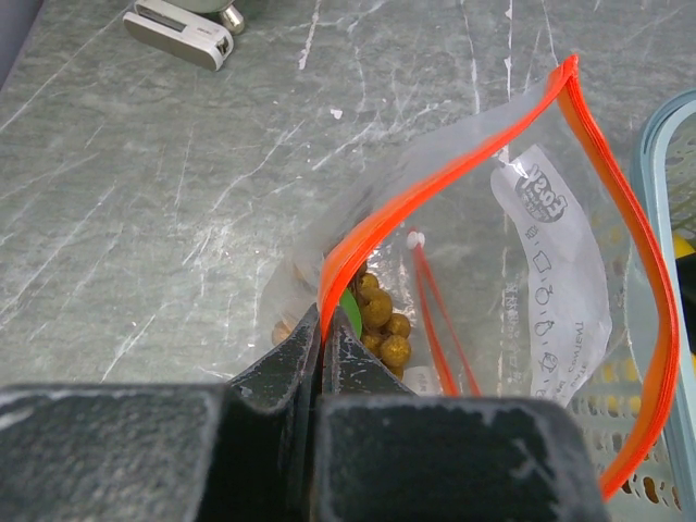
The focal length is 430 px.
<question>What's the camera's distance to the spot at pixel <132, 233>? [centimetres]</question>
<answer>37.9 centimetres.</answer>
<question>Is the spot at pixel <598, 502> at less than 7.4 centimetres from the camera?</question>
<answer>Yes.</answer>
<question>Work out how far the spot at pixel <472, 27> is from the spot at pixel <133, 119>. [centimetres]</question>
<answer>38.3 centimetres.</answer>
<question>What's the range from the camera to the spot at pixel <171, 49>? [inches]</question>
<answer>17.0 inches.</answer>
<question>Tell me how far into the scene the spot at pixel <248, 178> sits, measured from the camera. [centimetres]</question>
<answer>40.4 centimetres.</answer>
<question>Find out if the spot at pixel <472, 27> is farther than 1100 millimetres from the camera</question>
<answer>No.</answer>
